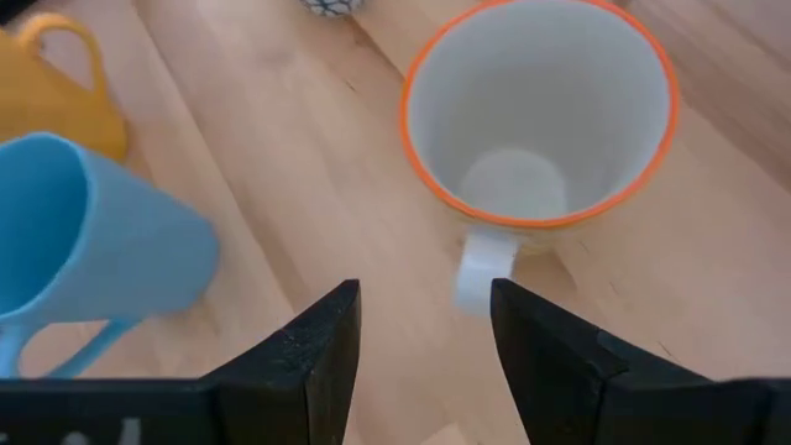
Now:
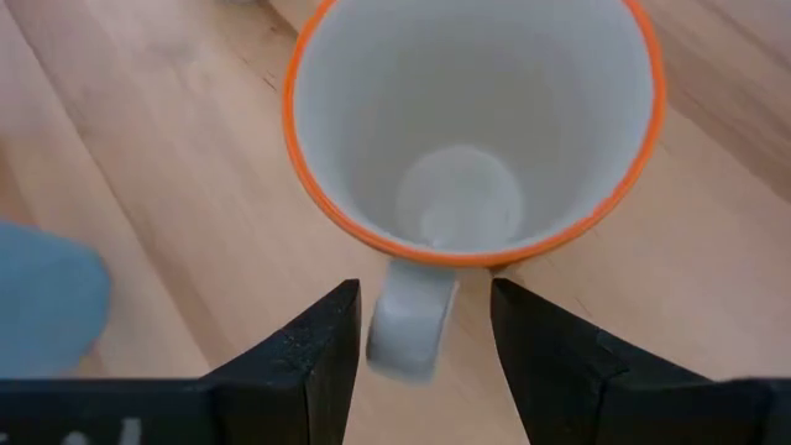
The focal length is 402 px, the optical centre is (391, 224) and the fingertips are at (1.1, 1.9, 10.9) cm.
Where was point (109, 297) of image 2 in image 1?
[217, 257]
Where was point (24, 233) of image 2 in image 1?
[147, 199]
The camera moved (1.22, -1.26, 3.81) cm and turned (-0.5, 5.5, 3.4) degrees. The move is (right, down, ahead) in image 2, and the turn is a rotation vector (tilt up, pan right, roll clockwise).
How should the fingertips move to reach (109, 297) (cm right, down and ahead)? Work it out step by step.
In image 1: (217, 257)
Lens distortion: small
Corrected for the turn = (217, 257) rotated by (0.5, -5.5, -3.4) degrees = (172, 267)
Parallax in x = 172 − 109 = 63 px
Pixels from centre = 172 − 391 = -219 px
Depth = (focal length × move right − pixels from centre × move ahead) / parallax = (402 × 1.22 − (-219) × 3.81) / 63 = (490.44 − (-834.39)) / 63 = 1324.83 / 63 = 21.0 cm
Right of the camera ≈ -14.9 cm
Down from the camera ≈ 3.8 cm
Offset = (right, down, depth) − fingertips = (-14.9, 3.8, 21.0) − (1.1, 1.9, 10.9) = (-16.0, 1.9, 10.1) cm
Between the fingers? no
